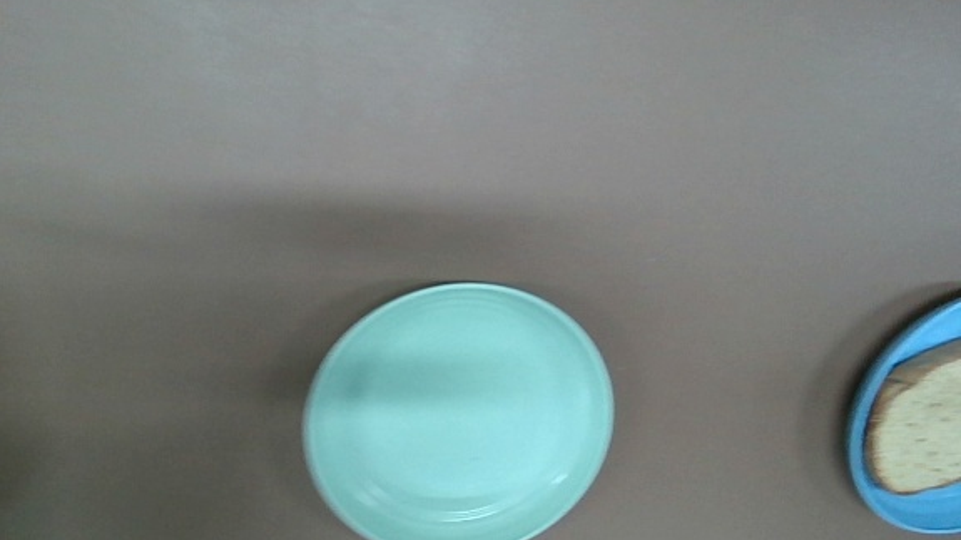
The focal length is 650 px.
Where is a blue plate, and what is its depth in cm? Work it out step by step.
Location: (457, 417)
Endpoints: (305, 420), (612, 420)
Size in the image = 612 - 305 = 307 px
True size ≈ 20.8 cm
Depth = focal length · true size / size in the image = 650 · 20.8 / 307 = 44.0 cm
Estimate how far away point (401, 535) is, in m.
0.459
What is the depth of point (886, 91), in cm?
40.8
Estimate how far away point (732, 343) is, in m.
0.454
